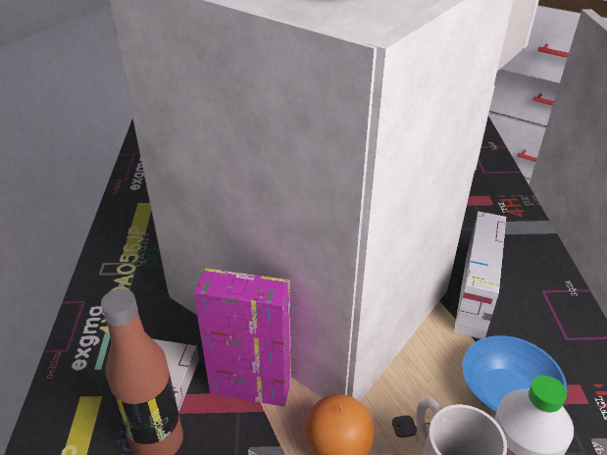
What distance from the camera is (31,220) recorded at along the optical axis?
205.1 centimetres

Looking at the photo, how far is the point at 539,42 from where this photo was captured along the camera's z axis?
4.398ft

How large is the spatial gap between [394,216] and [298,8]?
209mm

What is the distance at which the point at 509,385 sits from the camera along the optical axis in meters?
0.727

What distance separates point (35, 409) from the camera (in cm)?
70.1

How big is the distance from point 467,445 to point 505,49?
458 mm

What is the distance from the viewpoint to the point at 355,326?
1.980 feet

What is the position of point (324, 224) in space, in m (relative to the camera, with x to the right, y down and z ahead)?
(0.019, -0.003, 0.545)

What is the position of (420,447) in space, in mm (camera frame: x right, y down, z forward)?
(131, 248, 668)

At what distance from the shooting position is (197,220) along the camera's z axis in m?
0.682

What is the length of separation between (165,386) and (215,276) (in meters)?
0.123

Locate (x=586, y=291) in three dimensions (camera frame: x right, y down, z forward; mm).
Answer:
(410, 93, 857)

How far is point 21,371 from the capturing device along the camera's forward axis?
5.123 ft

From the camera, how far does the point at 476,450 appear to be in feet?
2.007

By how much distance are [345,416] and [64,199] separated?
181.4 cm

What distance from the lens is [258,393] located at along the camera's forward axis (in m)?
0.698
